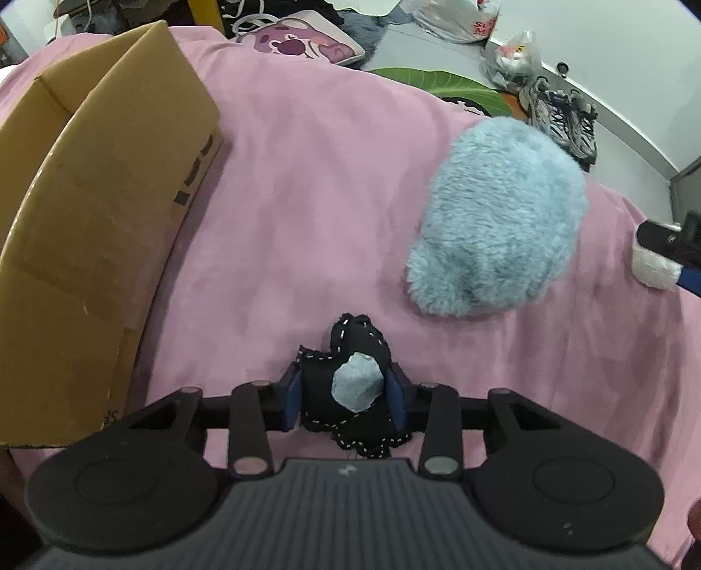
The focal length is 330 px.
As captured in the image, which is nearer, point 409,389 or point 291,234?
point 409,389

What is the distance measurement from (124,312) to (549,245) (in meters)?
0.191

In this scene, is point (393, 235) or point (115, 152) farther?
point (393, 235)

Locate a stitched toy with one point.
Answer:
(350, 394)

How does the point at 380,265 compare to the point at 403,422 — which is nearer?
the point at 403,422

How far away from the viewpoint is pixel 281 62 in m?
0.207

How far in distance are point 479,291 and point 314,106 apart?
0.164 meters

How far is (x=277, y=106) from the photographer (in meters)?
0.197

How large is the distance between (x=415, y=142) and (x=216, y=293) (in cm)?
15.2

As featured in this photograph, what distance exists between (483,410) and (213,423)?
0.273ft

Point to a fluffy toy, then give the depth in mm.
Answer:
(499, 219), 113 mm

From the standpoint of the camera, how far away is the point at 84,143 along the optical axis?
8.6 cm

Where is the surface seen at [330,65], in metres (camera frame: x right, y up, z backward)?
(-0.012, 0.179, -0.210)

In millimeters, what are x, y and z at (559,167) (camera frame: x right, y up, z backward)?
(89, 52, -107)

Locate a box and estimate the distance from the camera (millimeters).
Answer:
(96,245), 108 millimeters

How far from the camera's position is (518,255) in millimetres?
112

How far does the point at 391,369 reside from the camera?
134 millimetres

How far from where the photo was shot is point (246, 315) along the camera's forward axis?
6.64 inches

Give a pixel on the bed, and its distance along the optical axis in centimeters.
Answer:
[306,185], 18.7 centimeters

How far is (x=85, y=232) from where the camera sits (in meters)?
0.100

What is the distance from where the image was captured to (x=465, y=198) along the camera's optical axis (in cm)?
12.3
